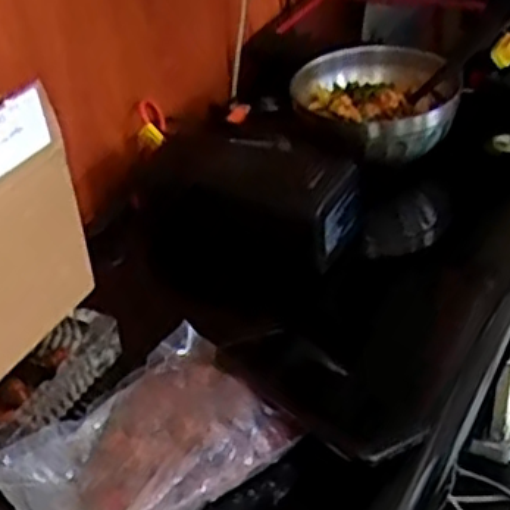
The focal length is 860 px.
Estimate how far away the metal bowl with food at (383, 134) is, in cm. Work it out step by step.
Edge pixels: (289, 94), (461, 94)
True size ≈ 17.7 cm
Size in the image = 461 − 289 = 172 px
Depth = focal length × true size ÷ size in the image = 860 × 17.7 ÷ 172 = 88.5 cm
